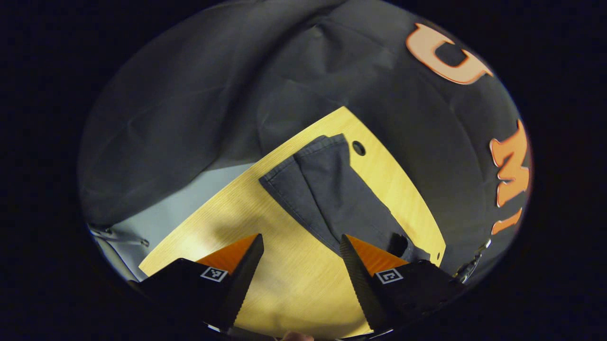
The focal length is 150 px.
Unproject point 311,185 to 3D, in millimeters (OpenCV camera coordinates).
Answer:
(16, 27, 309)

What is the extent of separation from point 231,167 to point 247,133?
1.239 feet

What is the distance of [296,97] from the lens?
601mm

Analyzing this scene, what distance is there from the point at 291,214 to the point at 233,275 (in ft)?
0.663

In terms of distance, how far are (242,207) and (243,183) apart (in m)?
0.047

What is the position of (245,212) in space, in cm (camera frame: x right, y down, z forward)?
(-9.6, 7.4, 23.2)

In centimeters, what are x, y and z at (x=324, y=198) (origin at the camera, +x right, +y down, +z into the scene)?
(4.3, 5.8, 31.0)

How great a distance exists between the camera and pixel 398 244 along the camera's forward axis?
0.345 meters

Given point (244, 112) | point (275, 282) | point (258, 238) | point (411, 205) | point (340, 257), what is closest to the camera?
point (258, 238)

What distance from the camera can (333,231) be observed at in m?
0.286

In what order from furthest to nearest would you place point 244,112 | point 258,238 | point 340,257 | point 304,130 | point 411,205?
point 244,112 > point 411,205 > point 304,130 > point 340,257 > point 258,238

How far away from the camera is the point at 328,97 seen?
1.894 ft

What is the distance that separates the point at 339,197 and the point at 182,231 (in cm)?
32.2

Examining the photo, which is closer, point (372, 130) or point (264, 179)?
point (264, 179)

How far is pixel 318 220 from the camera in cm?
28.4

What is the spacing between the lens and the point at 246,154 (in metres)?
0.959

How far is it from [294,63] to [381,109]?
40.0 centimetres

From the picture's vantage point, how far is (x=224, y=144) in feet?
2.417

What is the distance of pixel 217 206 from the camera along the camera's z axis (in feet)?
0.703

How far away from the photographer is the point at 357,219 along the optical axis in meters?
0.326

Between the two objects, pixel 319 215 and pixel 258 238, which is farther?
pixel 319 215

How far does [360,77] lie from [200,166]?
92.3cm

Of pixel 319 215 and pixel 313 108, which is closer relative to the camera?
pixel 319 215
